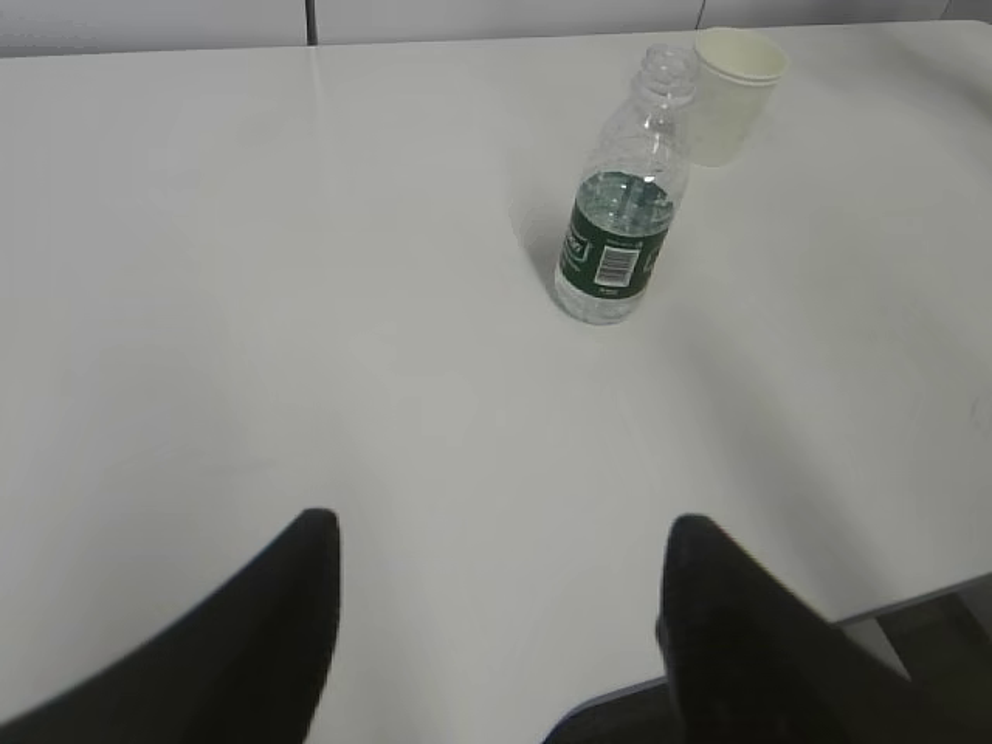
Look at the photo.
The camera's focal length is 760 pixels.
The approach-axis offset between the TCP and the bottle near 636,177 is 0.29 m.
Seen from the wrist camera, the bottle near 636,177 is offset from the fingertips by 0.07 m right.
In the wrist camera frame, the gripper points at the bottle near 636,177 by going up.
